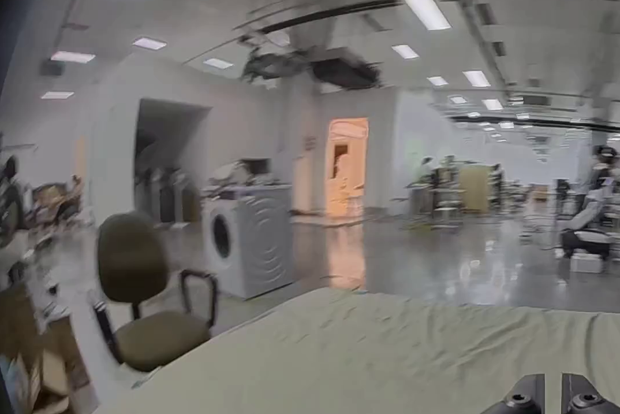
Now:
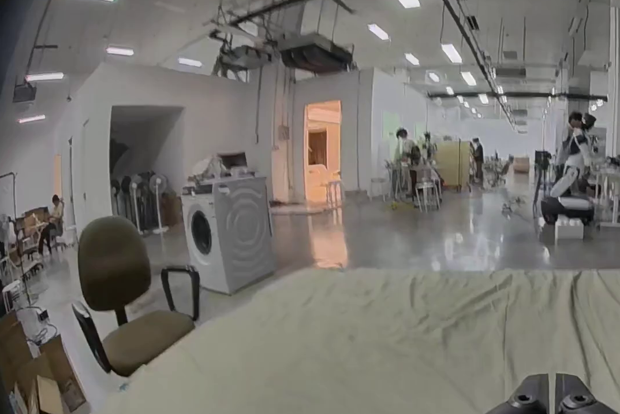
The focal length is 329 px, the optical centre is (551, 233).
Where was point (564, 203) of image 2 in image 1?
[582, 236]
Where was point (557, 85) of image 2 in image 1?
[579, 115]
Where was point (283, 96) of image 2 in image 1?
[309, 107]
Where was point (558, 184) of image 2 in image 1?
[577, 217]
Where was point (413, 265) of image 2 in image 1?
[430, 290]
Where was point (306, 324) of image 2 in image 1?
[324, 349]
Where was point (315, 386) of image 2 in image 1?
out of view
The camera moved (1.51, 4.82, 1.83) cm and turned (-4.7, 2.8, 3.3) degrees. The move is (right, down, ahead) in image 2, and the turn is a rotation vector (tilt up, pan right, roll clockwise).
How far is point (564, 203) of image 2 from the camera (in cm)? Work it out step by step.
Match in image 1: (582, 236)
Lens distortion: small
With the camera's turn undone = (582, 236) rotated by (4.7, -2.8, -3.3) degrees = (565, 208)
Shift in y = 208 - 203 = 5 px, too small to triangulate
Estimated depth ≈ 418.1 cm
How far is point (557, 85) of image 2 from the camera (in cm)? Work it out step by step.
Match in image 1: (579, 115)
Lens distortion: too large to triangulate
Estimated depth ≈ 708.1 cm
